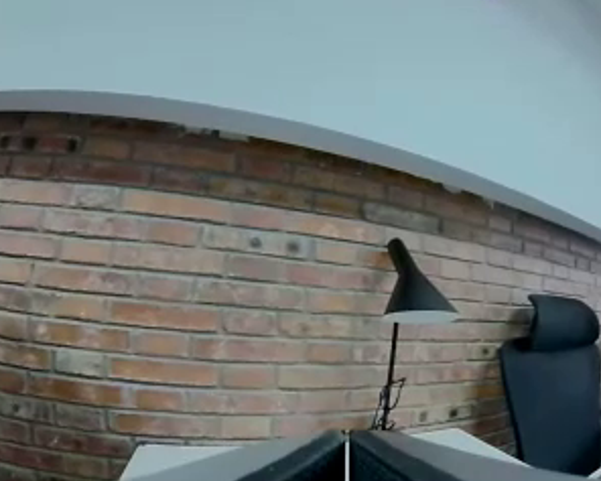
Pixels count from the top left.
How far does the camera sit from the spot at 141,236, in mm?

641 millimeters

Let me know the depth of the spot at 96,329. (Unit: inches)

22.9 inches

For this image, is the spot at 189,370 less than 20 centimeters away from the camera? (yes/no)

no

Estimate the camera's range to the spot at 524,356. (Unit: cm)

70.3 centimeters

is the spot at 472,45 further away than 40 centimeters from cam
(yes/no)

yes

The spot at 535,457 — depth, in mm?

579 millimeters

